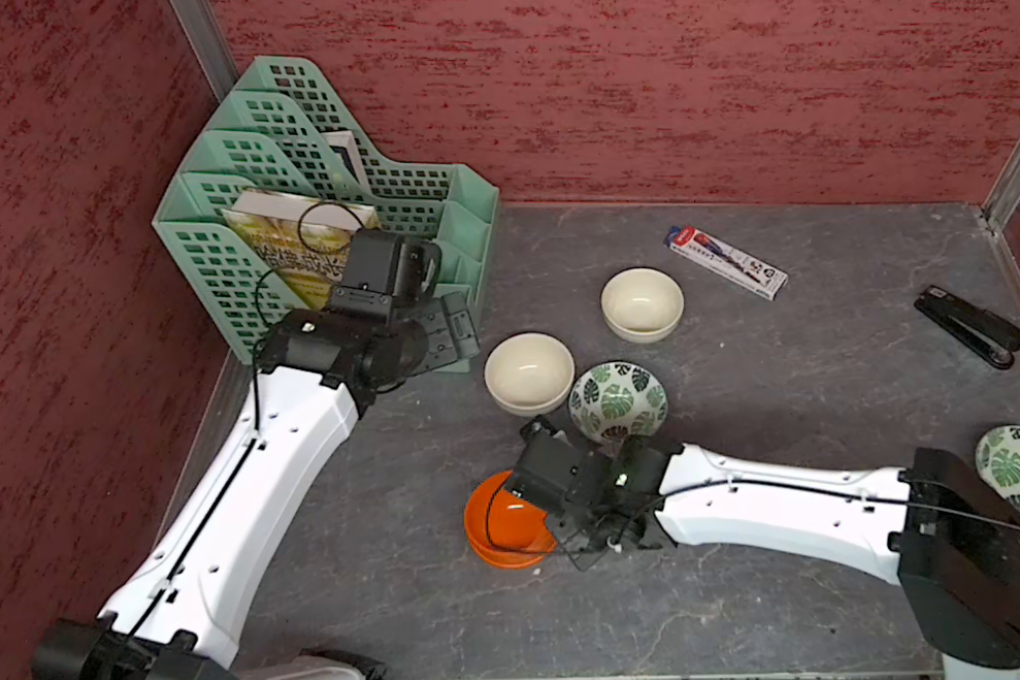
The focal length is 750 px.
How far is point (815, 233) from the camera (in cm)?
120.9
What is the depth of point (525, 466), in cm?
63.5
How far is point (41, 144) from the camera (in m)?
0.74
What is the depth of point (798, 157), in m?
1.20
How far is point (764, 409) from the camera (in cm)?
101.1
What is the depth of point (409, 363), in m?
0.67
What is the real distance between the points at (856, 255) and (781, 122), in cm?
24.4
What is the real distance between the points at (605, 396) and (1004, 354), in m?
0.56
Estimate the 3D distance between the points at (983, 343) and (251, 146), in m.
1.02
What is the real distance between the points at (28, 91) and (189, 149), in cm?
20.4
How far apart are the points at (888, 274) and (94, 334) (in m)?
1.05
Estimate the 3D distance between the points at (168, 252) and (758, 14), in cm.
78.9
